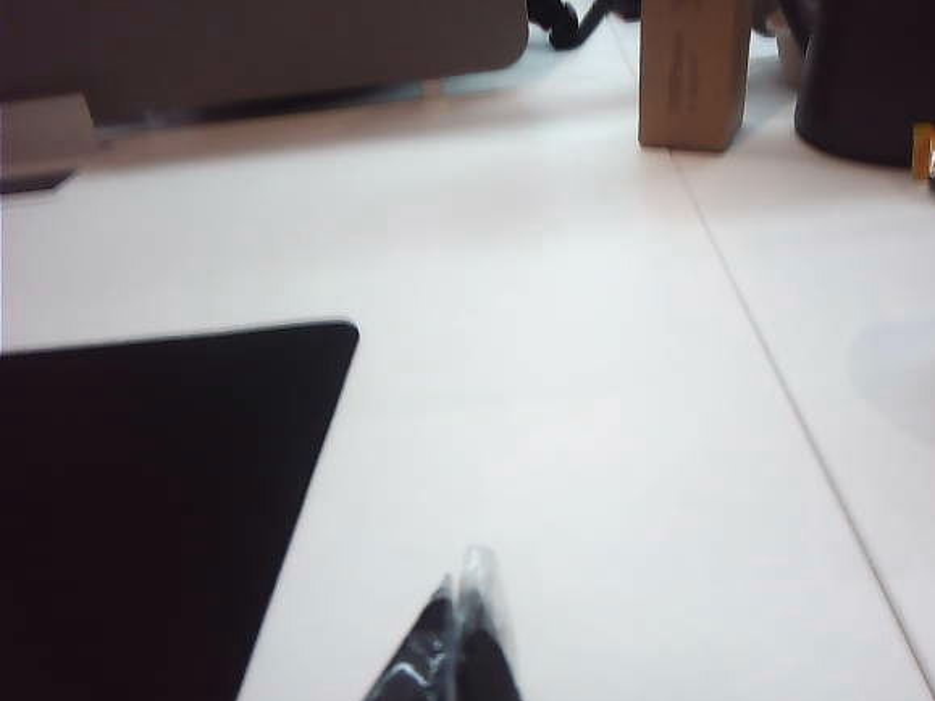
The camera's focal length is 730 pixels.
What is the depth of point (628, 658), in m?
0.229
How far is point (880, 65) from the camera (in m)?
0.474
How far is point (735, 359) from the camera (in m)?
0.346
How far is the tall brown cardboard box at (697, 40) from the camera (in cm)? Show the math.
Physical span ≈ 7.4 cm
Edge pixels: (642, 39), (749, 42)
Apparent span = √((749 − 642)² + (42 − 39)²) = 107 px
Distance = focal length × physical span ÷ apparent span = 730 × 7.4 ÷ 107 = 50.5 cm
